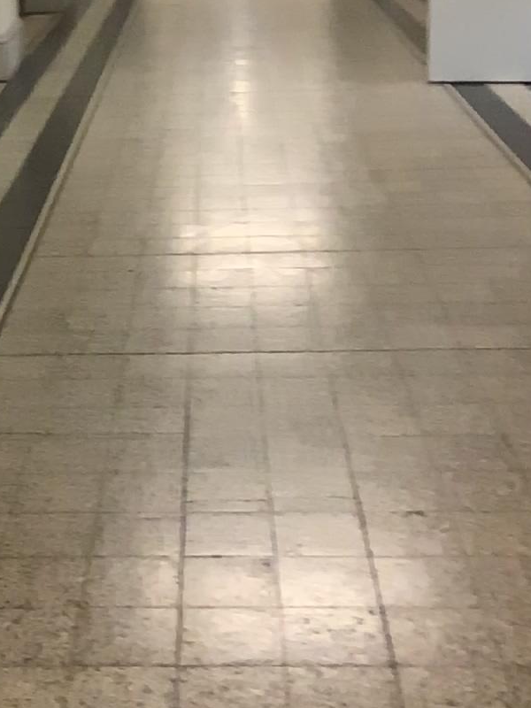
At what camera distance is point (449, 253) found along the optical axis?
5019 millimetres

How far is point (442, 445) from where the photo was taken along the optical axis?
11.8ft

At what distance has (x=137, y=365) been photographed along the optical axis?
409 cm

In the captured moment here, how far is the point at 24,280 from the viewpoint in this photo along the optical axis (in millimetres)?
4808

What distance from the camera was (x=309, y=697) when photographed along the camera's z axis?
8.62ft

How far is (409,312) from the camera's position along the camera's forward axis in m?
4.48

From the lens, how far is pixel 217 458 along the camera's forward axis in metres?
3.53
